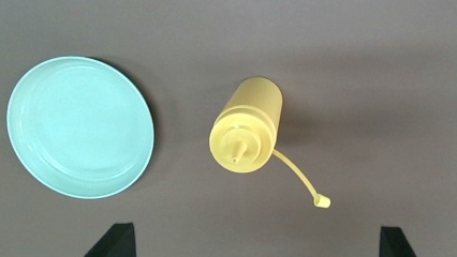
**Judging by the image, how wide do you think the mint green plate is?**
0.195 meters.

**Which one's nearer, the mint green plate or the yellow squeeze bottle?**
The yellow squeeze bottle.

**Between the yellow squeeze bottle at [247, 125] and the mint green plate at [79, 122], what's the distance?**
0.304 meters.

